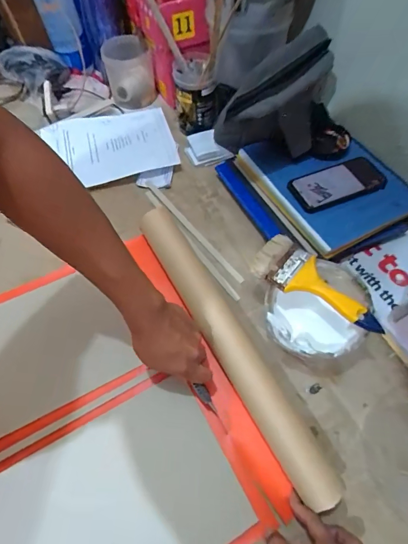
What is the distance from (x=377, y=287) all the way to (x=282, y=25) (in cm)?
49.9

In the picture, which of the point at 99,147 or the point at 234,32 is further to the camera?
the point at 99,147

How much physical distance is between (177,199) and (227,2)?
34.2 centimetres

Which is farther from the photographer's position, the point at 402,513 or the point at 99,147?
the point at 99,147

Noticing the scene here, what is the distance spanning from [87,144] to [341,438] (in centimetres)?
76.2

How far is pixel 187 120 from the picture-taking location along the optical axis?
71.9 centimetres

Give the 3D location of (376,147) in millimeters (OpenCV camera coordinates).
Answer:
(373, -269, 696)

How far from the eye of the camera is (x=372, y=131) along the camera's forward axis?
26.35 inches

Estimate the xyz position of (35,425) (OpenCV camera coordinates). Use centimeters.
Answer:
(-23.7, 21.5, 45.1)

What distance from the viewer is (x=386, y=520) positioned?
38.9cm

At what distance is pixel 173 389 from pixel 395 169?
0.552 m

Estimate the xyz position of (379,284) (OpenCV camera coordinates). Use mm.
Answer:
(298, 21, 547)

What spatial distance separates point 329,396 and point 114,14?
3.042 ft

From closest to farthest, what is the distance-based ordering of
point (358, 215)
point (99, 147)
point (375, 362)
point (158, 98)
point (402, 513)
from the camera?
point (402, 513), point (375, 362), point (358, 215), point (99, 147), point (158, 98)

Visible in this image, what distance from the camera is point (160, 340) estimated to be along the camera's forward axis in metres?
0.394

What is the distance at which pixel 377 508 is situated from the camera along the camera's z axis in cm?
39.5

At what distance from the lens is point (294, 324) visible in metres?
0.497

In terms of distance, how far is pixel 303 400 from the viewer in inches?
18.14

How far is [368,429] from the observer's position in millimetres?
440

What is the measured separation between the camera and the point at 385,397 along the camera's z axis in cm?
45.9

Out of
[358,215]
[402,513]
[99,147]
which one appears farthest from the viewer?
[99,147]

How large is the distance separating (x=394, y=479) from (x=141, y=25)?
0.961 m

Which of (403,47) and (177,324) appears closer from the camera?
(177,324)
